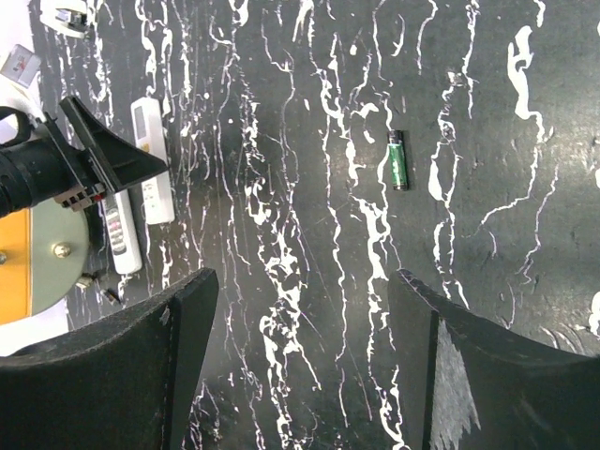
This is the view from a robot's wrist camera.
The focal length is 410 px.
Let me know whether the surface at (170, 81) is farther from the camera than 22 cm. Yes
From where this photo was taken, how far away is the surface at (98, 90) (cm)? Approximately 60.5 cm
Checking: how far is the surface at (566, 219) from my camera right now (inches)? Approximately 8.9 in
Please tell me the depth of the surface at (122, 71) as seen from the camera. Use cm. Approximately 55.2 cm
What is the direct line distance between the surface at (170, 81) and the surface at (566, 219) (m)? Approximately 0.429 m
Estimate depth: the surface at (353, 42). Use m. Approximately 0.309 m
